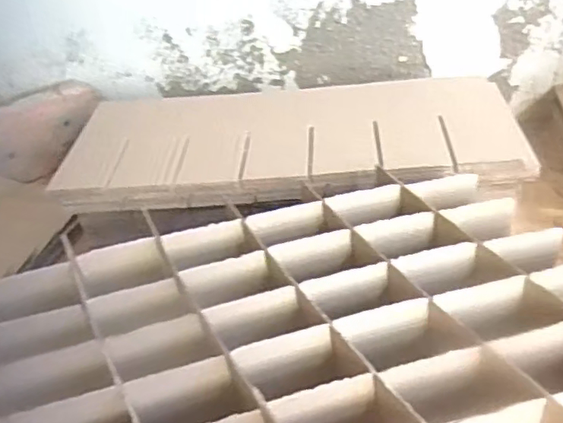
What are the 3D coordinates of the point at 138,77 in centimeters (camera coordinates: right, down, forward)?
(-25.2, -23.7, 102.5)

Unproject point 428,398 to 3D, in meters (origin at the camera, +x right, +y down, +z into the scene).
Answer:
(0.102, 0.129, 0.399)

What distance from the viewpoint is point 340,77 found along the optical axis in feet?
3.189

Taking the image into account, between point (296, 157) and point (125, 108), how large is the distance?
0.267 m

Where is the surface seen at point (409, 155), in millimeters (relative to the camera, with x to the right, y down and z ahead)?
(140, -61, 632)

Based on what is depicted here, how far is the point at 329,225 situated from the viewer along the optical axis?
0.554 m

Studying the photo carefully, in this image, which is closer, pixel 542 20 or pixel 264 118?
pixel 264 118

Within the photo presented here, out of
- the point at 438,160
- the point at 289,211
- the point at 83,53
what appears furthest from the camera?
the point at 83,53

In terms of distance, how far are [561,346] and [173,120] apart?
1.731 ft

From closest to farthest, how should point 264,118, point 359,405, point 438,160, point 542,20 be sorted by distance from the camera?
point 359,405, point 438,160, point 264,118, point 542,20

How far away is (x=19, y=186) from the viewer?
3.216 feet

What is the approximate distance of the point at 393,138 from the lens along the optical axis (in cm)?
66.3

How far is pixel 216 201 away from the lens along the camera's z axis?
2.180ft

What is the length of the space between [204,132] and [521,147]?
37.3cm

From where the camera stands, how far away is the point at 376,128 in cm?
68.6

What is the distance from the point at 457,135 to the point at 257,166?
0.227m

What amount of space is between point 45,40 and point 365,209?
2.504 feet

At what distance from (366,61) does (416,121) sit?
0.289 meters

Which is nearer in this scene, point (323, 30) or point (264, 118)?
point (264, 118)

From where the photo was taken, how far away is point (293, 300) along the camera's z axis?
0.471 metres

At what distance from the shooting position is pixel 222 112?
74.8 centimetres

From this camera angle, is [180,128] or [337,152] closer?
[337,152]

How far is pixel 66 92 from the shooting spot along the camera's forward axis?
1002mm
